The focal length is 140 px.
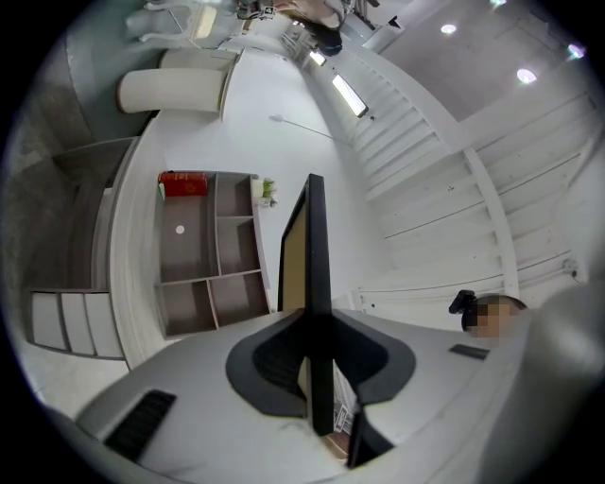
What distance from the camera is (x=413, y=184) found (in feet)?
4.46

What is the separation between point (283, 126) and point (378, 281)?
2.42 metres

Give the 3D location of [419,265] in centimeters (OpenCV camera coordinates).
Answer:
(131.9, 29.5, 144.6)

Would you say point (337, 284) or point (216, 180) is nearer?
point (216, 180)

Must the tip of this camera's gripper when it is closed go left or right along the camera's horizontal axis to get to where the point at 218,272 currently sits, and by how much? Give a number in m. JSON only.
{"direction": "left", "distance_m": 0.465}

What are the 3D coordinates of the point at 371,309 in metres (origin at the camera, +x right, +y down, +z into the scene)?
(1.010, 1.128, 2.083)

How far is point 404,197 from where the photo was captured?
1.51 meters

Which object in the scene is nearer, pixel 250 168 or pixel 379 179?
pixel 250 168

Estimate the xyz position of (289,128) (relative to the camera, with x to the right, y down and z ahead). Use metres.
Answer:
(-0.230, -1.346, 1.432)

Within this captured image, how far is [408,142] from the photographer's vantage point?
1325mm

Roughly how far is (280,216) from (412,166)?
4.804 feet

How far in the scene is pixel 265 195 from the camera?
37.11 inches

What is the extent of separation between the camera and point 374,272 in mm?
1486

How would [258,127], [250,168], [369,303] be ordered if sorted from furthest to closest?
[369,303] → [258,127] → [250,168]

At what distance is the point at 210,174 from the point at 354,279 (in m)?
1.43

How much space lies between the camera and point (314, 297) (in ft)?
0.33

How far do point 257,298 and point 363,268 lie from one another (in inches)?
41.89

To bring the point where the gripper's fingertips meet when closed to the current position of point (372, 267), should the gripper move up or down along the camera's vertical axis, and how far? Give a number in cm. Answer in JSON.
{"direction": "down", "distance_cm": 25.1}

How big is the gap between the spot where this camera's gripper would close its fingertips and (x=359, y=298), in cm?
248.5

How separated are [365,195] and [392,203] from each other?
37.7 centimetres

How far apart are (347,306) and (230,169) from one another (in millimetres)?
2637

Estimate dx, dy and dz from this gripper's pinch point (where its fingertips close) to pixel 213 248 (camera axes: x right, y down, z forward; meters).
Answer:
(-0.575, -0.009, 0.639)

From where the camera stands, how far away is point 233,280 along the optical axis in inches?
29.47

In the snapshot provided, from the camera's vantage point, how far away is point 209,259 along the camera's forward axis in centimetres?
72.2

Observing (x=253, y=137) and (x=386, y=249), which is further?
(x=386, y=249)

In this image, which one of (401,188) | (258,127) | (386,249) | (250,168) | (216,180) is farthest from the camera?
(386,249)

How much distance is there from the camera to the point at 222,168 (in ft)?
2.96
